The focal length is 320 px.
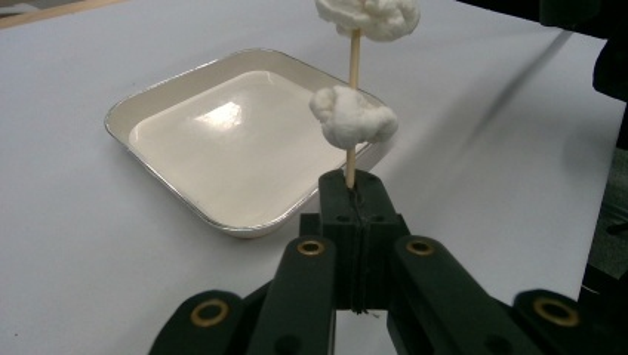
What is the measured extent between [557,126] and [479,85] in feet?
0.240

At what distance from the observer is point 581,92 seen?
0.295m

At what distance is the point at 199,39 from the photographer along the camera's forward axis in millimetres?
326

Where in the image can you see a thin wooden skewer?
(353, 59)

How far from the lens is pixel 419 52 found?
334 mm

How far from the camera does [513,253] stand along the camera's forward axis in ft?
0.571

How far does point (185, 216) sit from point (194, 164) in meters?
0.039

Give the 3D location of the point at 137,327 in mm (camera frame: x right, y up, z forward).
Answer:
(-77, -65, 138)

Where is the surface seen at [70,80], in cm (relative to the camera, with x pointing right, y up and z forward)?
(-20.2, 8.1, 26.4)

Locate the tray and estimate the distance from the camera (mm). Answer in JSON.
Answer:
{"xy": [222, 139], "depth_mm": 221}

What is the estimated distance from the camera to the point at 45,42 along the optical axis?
304 mm

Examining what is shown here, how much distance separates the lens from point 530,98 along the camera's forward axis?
0.285 m

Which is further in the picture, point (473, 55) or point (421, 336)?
point (473, 55)

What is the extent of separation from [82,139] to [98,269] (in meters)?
0.108

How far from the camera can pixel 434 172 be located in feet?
0.701

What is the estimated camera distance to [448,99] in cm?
27.6

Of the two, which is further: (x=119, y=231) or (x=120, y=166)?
(x=120, y=166)

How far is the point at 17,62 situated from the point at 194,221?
248 mm

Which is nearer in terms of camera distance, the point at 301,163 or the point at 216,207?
the point at 216,207
